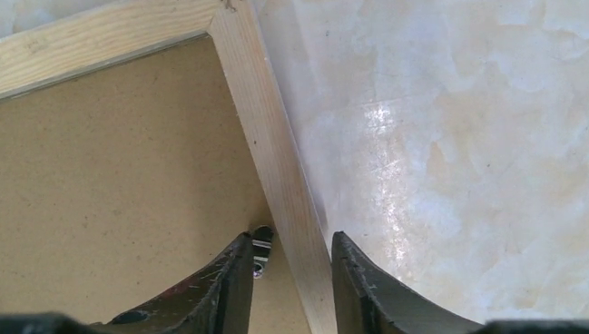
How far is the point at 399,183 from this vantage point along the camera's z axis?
159 mm

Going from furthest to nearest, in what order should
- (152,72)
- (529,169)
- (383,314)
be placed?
(529,169) → (152,72) → (383,314)

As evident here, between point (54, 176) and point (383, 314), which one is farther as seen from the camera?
point (54, 176)

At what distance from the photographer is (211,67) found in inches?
5.48

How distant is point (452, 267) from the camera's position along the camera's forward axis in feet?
0.554

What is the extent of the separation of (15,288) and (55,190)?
4.5cm

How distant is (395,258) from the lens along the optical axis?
0.167m

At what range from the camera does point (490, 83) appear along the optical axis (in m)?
0.152

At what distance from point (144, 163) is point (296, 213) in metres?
0.058

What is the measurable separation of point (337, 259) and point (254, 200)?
1.63 inches

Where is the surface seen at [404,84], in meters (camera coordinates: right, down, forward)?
(0.042, -0.031, 0.151)

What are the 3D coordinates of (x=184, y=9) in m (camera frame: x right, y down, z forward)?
(-0.034, -0.049, 0.124)

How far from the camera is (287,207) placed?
0.459ft

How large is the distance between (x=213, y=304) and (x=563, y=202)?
6.19 inches

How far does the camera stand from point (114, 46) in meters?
0.126

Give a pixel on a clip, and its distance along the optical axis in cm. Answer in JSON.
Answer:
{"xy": [261, 242], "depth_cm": 15.2}

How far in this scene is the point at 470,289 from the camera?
172 mm
